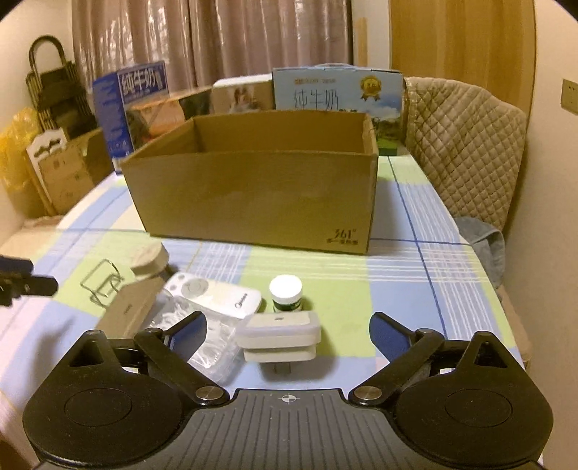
Would a sleeve tailored to the open cardboard box near 253,195 be too loose on the white plug adapter near 280,334? Answer: Yes
Is this statement false or true: the white plug adapter near 280,334 is larger than the open cardboard box near 253,195 in real life? Answer: False
